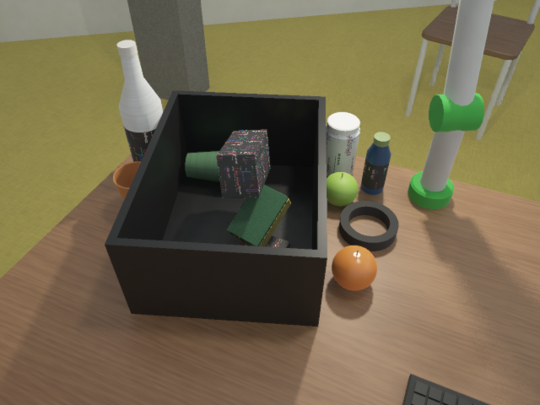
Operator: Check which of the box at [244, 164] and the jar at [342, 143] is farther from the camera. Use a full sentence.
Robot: For the box at [244, 164] versus the jar at [342, 143], the deeper object is the jar.
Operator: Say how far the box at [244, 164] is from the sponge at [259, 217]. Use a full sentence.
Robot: The Euclidean distance from the box at [244, 164] to the sponge at [259, 217] measures 0.10 m.
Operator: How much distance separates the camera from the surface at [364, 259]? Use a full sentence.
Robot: Relative to the camera, the surface at [364, 259] sits at a depth of 0.74 m.
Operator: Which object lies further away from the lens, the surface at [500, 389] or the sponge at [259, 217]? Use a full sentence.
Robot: Between the surface at [500, 389] and the sponge at [259, 217], the greater distance from the camera belongs to the sponge at [259, 217].
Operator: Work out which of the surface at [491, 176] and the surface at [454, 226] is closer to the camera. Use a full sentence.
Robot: In this photo, of the surface at [491, 176] and the surface at [454, 226], the one closer to the camera is the surface at [454, 226].
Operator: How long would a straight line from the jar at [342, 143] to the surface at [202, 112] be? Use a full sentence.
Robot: The segment joining the jar at [342, 143] and the surface at [202, 112] has a length of 0.29 m.
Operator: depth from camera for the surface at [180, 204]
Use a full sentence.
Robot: Measured from the camera, the surface at [180, 204] is 0.92 m away.
